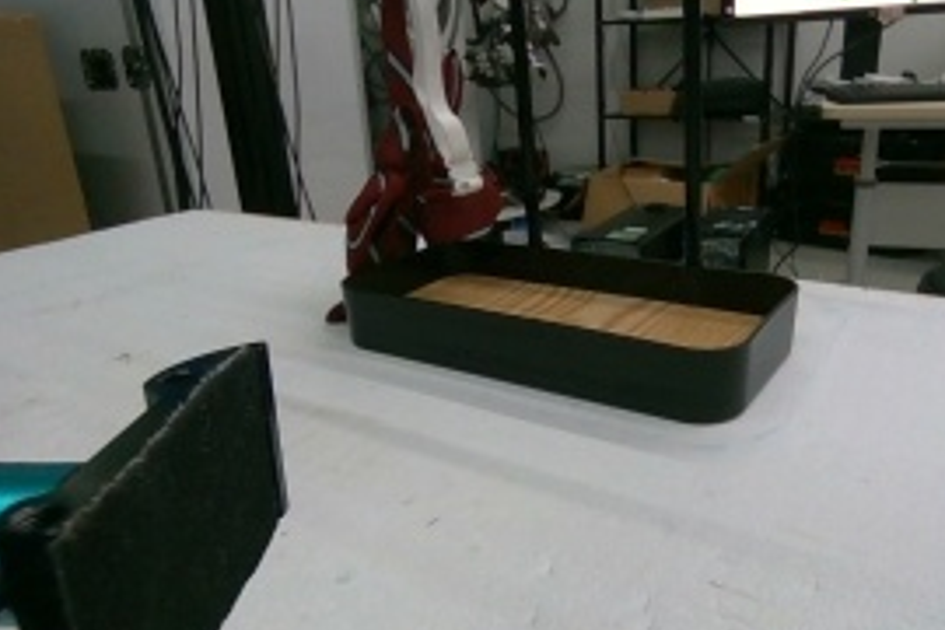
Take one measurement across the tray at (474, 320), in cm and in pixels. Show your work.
True size ≈ 19.5 cm
Edges: (349, 305), (787, 354)
Size in the image = √((787 − 349)² + (354 − 305)²) = 441 px
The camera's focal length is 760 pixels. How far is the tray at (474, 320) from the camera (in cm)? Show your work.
Depth = focal length × true size ÷ size in the image = 760 × 19.5 ÷ 441 = 33.6 cm
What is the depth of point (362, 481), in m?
0.253
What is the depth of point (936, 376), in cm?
30.6
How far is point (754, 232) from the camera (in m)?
1.783
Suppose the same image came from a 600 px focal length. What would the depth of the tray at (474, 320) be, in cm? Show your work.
Depth = focal length × true size ÷ size in the image = 600 × 19.5 ÷ 441 = 26.5 cm
